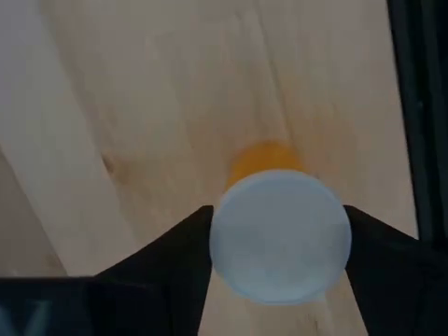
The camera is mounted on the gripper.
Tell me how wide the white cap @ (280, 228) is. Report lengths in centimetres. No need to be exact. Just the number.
4
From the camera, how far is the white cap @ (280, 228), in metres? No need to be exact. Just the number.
0.09
